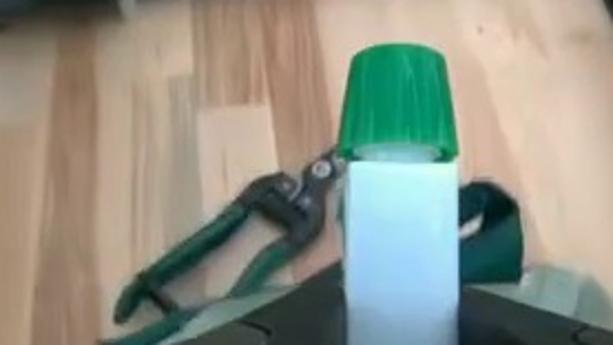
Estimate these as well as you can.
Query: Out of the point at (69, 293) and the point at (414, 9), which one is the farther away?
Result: Farther: the point at (414, 9)
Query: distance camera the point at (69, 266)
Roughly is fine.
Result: The point at (69, 266) sits about 376 millimeters away.
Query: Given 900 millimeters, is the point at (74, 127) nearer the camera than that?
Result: Yes.
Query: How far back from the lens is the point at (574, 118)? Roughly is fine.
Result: I'd estimate 420 millimeters.
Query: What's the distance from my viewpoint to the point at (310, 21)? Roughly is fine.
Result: The point at (310, 21) sits about 469 millimeters away.
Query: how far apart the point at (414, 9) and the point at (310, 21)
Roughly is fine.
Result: Just about 69 millimeters.
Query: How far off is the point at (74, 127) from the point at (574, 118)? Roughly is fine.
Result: Around 294 millimeters.
